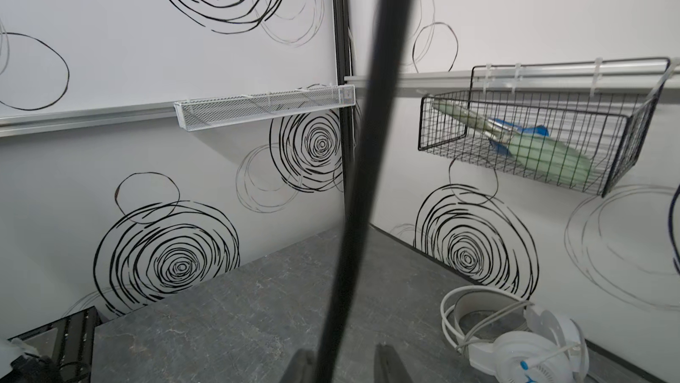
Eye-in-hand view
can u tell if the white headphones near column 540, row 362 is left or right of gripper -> right
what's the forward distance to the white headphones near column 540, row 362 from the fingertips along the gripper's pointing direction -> about 7 inches
